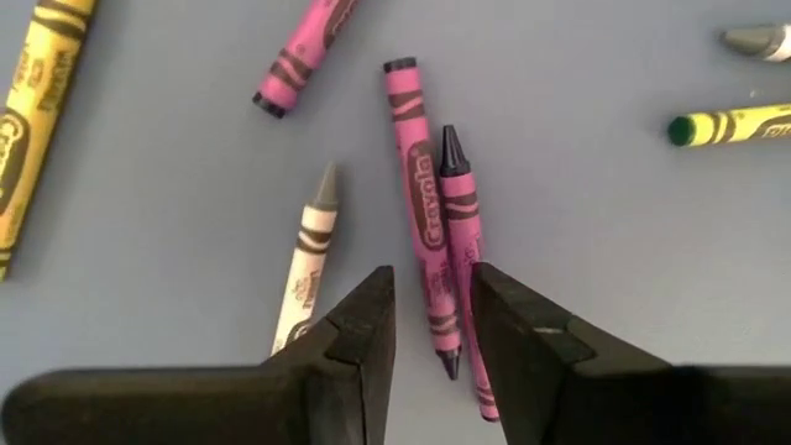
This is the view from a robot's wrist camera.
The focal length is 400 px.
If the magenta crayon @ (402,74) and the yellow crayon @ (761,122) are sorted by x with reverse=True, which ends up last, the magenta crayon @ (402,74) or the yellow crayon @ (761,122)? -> The magenta crayon
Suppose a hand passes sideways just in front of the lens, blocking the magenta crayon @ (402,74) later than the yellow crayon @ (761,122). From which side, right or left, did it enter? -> Right
